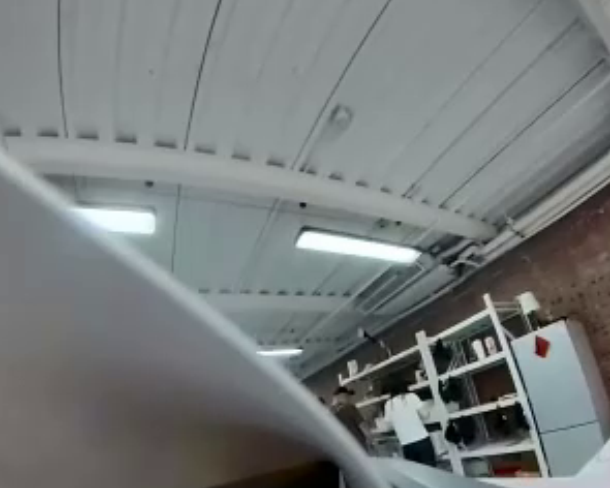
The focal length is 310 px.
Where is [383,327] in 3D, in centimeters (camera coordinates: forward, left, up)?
(473.1, -125.4, -132.1)

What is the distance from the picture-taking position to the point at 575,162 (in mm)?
2424

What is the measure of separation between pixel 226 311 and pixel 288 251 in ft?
4.354

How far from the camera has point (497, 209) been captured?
299.6 centimetres

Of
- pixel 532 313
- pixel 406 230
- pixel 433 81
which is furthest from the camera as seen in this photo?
pixel 406 230

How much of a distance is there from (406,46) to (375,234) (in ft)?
6.014

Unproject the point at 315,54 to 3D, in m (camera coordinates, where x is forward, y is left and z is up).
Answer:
(1.607, -0.036, 1.015)

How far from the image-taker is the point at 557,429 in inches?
66.64

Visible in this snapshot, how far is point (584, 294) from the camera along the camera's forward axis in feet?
7.224

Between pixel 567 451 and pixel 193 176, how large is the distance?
11.100 ft

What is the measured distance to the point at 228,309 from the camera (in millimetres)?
3704

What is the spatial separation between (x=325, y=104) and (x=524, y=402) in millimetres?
2721

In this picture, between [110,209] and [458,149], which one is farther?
[458,149]

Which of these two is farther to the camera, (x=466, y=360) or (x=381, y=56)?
(x=466, y=360)

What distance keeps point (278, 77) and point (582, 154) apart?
2805mm

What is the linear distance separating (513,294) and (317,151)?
2.525 metres

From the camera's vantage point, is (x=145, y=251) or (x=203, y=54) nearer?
(x=203, y=54)

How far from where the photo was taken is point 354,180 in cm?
245.0

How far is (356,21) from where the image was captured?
58.01 inches

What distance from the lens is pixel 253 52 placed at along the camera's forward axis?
61.14 inches

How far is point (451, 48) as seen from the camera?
1597 mm

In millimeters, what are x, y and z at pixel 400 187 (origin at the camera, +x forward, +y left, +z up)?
(2562, -782, 494)

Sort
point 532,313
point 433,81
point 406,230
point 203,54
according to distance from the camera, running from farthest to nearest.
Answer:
point 406,230 > point 532,313 > point 433,81 > point 203,54
